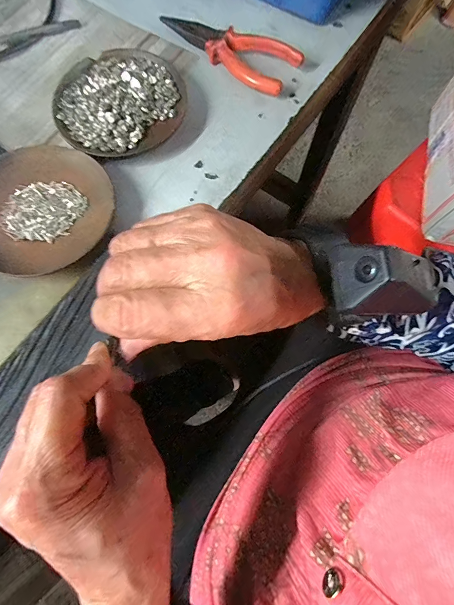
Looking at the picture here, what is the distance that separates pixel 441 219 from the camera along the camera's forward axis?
37.4 centimetres

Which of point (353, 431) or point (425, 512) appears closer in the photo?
point (425, 512)

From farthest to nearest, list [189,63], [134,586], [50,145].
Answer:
[189,63] > [50,145] > [134,586]

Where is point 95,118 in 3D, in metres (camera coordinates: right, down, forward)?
(-0.112, -0.156, 0.273)

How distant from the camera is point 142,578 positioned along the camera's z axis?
0.14 m

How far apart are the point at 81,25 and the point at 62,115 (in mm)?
130

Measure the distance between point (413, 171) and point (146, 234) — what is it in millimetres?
445

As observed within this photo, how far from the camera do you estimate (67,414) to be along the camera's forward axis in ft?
0.44

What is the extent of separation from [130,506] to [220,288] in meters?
0.10

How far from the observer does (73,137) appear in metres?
0.27

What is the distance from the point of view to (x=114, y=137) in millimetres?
271

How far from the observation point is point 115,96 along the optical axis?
0.27 m

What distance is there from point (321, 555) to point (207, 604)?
0.20 meters

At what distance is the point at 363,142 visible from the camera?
1100 millimetres

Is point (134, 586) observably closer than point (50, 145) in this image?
Yes

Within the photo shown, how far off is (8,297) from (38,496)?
0.577 ft

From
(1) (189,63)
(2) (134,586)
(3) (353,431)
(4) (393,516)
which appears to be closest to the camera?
(2) (134,586)

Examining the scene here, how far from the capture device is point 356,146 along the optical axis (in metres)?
1.09

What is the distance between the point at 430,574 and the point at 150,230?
0.653 ft

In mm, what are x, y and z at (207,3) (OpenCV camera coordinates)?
(-21, -312, 336)

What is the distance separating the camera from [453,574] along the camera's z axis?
0.14 m

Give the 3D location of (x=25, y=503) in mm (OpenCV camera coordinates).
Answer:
(-74, 74, 119)

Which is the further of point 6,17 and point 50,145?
point 6,17
